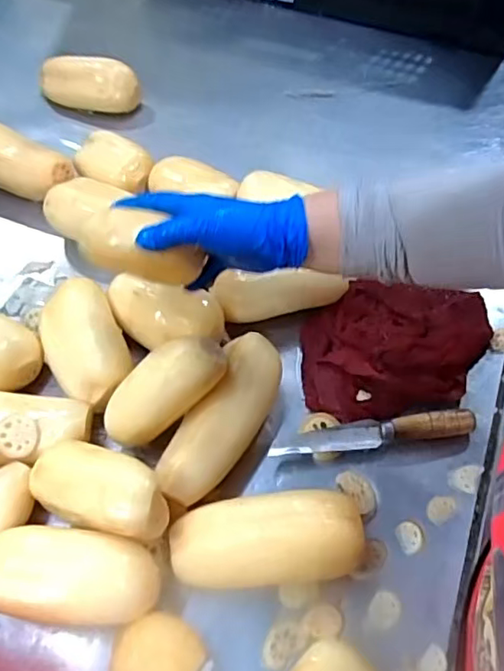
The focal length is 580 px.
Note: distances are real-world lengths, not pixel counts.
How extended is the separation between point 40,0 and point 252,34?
1.284 ft

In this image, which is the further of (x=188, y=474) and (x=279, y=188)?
(x=279, y=188)

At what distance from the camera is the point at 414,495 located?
1.763 feet

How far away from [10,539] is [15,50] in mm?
816

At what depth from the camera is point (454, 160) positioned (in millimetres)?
796

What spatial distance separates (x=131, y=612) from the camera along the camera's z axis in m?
0.46

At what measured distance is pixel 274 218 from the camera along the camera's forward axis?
1.573ft

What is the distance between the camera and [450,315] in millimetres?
641

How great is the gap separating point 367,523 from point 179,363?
228 mm

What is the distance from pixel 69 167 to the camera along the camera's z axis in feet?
2.46

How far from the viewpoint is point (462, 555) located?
1.641 feet

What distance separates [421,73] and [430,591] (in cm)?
80.0

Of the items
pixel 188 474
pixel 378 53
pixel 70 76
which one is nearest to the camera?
pixel 188 474

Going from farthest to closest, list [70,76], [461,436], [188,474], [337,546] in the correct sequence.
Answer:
1. [70,76]
2. [461,436]
3. [188,474]
4. [337,546]

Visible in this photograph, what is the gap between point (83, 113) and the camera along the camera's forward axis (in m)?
0.90

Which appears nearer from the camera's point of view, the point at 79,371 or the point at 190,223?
the point at 190,223

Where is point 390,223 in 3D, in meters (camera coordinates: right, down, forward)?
(0.110, -0.088, 0.449)

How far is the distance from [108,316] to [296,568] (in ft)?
1.01

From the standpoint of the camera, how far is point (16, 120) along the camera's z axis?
0.91 m

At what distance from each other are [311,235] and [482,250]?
0.14m

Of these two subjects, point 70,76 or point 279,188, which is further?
point 70,76

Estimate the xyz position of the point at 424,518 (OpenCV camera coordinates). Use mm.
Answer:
(163, 172, 524)

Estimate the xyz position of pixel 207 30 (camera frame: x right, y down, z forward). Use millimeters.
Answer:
(-68, -507, 991)
